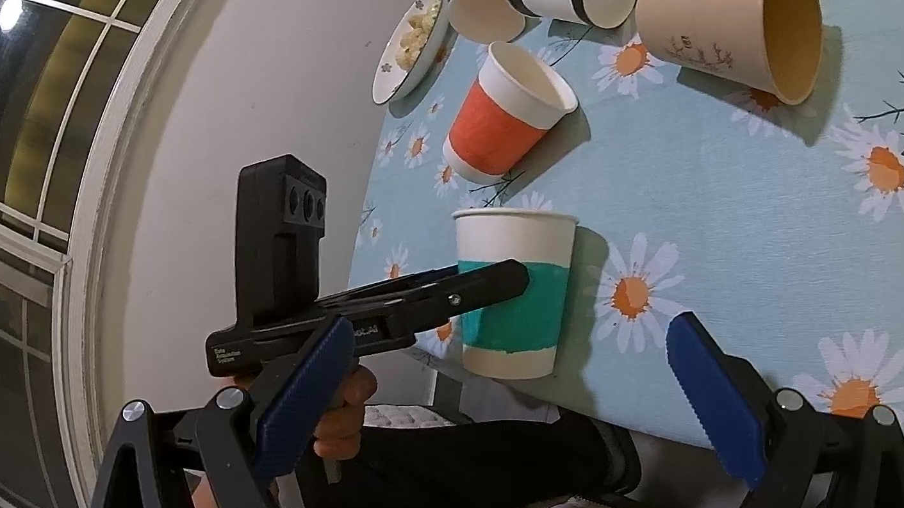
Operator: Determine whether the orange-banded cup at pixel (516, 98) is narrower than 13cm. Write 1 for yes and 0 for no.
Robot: 1
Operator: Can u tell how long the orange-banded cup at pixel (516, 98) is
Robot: 10.6cm end to end.
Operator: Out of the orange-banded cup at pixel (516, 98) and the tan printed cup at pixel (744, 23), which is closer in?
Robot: Closer: the tan printed cup
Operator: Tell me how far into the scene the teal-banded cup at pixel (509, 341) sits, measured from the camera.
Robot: Estimated at 19.9cm.
